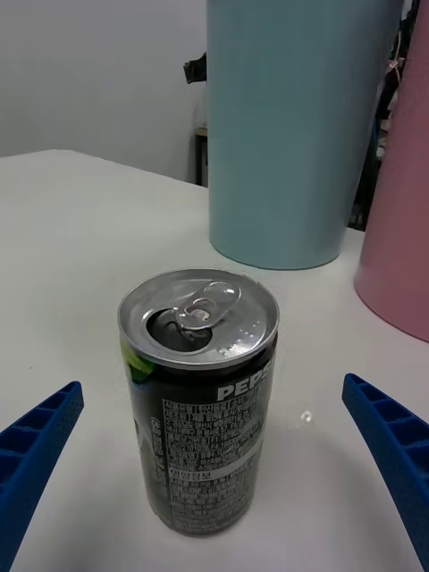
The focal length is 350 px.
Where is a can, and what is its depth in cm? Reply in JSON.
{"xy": [201, 402], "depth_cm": 10.2}
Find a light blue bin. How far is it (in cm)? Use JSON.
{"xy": [286, 135], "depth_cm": 27.7}
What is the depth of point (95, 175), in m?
0.612
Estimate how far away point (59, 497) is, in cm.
16.2
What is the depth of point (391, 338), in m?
0.261
